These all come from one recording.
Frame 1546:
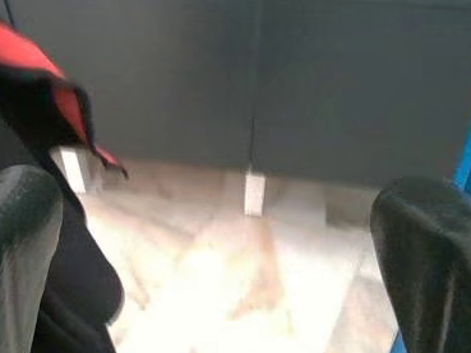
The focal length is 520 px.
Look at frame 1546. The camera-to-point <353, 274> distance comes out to 1043 millimeters.
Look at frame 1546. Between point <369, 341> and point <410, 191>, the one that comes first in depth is point <410, 191>.
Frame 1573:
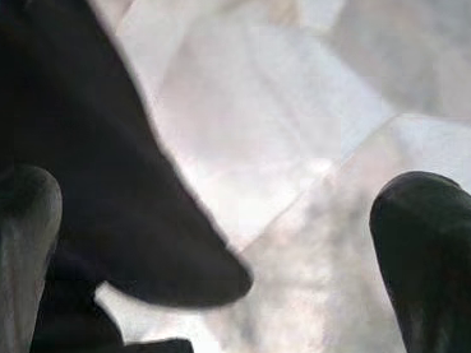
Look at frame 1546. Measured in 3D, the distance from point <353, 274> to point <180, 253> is 343 millimeters.
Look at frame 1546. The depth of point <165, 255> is 1063 millimeters.
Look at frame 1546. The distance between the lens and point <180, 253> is 1069 millimeters.
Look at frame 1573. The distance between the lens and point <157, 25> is 851 millimeters.
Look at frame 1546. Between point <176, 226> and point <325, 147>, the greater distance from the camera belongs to point <176, 226>.
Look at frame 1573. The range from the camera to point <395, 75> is 823 millimeters.
